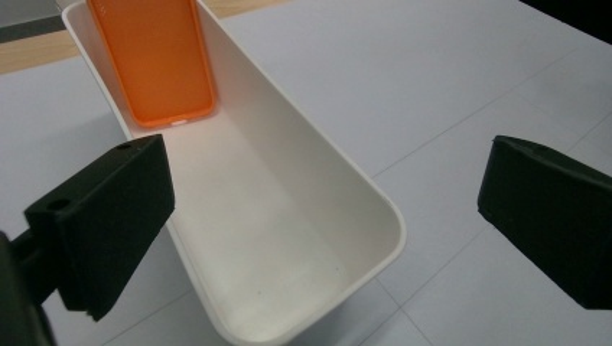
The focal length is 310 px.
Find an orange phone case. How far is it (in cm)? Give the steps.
Location: (149, 28)
Endpoints: (113, 65), (203, 45)
Span in pixels = sqrt((203 - 113)^2 + (65 - 45)^2) = 92 px
Physical span ≈ 7.4 cm
Depth = focal length * physical span / span in pixels = 310 * 7.4 / 92 = 24.9 cm
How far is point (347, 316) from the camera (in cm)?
21.2
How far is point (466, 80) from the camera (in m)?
0.388
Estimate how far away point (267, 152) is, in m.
0.257
